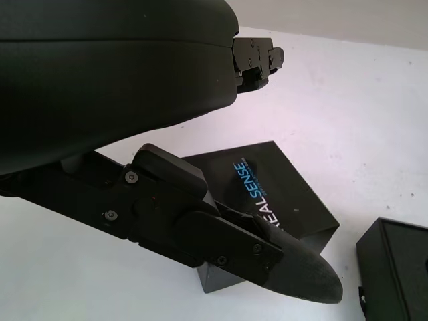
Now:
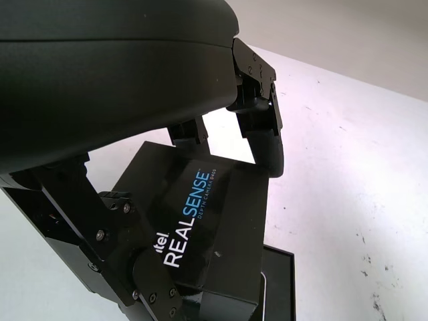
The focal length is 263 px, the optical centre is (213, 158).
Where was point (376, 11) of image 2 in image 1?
out of view
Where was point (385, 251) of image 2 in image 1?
out of view
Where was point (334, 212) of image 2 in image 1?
out of view
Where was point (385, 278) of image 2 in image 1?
out of view
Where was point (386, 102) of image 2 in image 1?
out of view
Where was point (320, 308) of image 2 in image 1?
out of view
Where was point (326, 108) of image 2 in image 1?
out of view
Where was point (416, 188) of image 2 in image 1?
out of view
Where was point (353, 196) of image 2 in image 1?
out of view
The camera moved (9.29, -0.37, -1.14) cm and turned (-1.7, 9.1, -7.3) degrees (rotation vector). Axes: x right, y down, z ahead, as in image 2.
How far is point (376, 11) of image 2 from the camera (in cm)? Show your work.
In image 1: out of view, so can't triangulate
Estimated depth ≈ 42.8 cm
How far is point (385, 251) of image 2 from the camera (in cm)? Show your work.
In image 1: out of view, so can't triangulate
Estimated depth ≈ 25.3 cm
